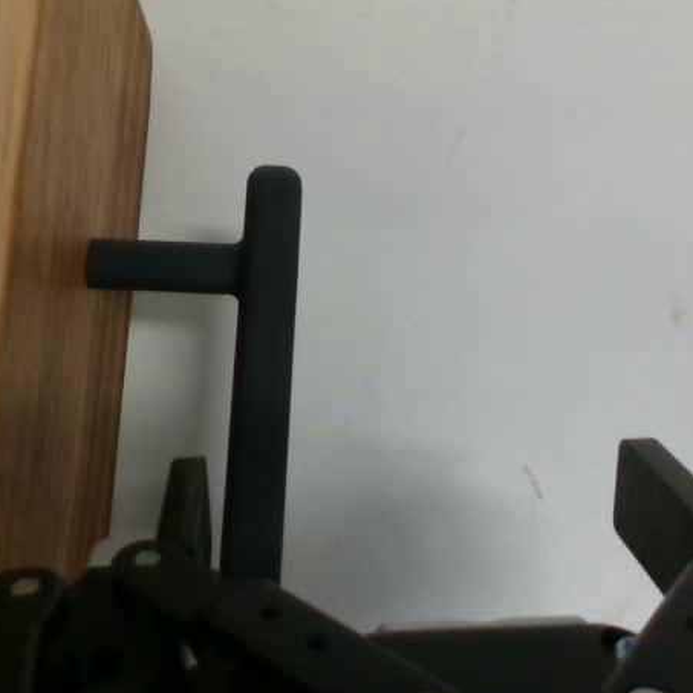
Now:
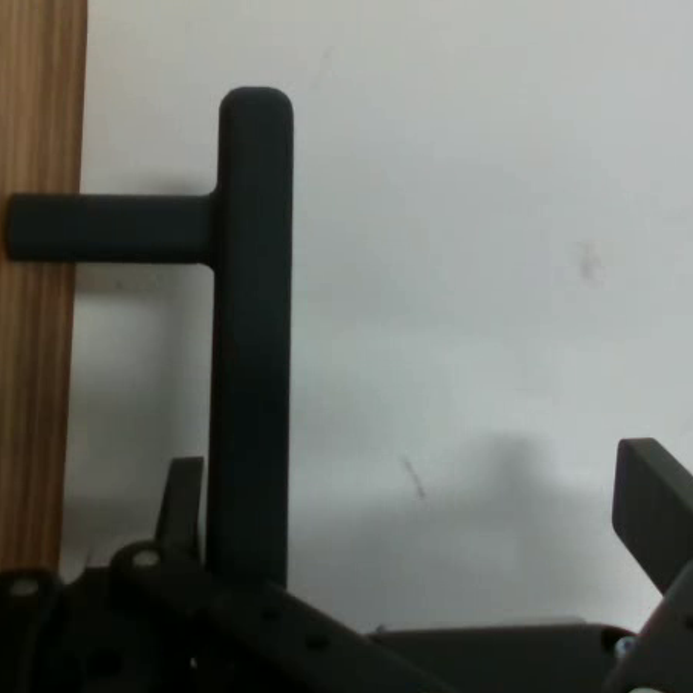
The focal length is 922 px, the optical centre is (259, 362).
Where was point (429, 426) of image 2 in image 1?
[548, 443]
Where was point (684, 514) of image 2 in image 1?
on the gripper
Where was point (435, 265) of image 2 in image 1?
[553, 313]
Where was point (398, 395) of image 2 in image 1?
[522, 417]
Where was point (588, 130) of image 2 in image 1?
[680, 209]
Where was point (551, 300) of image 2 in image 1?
[650, 345]
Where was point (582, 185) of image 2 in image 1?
[675, 253]
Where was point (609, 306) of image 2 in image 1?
out of view
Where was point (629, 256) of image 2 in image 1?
out of view
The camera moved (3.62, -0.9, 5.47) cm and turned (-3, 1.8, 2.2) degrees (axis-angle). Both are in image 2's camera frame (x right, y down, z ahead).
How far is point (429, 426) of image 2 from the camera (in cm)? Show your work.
Same point in image 1: (548, 443)
Lens distortion: small
Without the rotation = (548, 443) rotated by (3, -1.8, -2.2) degrees = (518, 384)
Parallax in x = 518 - 429 = 89 px
Pixels from centre = 518 - 259 = 259 px
Depth = (focal length * move right - pixels from centre * move ahead) / parallax = (922 * 3.62 - 259 * 5.47) / 89 = (3337.64 - 1416.73) / 89 = 1920.91 / 89 = 21.6 cm
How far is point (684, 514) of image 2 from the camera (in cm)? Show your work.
Same point in image 1: it moves with the camera, so can't triangulate
Estimated depth ~ 15.3 cm
